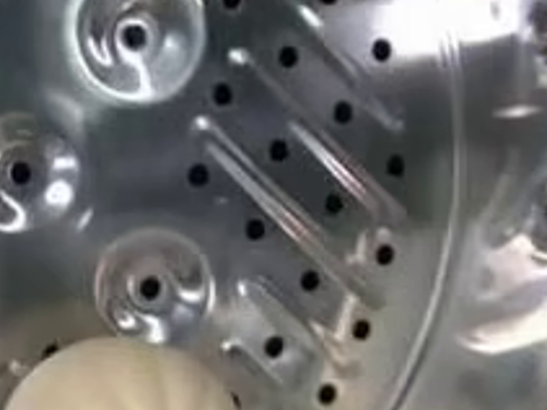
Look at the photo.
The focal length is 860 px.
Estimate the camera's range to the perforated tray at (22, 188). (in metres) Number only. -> 0.233
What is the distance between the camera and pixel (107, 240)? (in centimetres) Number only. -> 24.2
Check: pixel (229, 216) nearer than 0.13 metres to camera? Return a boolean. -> False
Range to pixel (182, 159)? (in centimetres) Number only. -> 25.1
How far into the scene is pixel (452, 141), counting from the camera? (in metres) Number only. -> 0.285
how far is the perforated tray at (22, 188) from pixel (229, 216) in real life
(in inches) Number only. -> 2.4
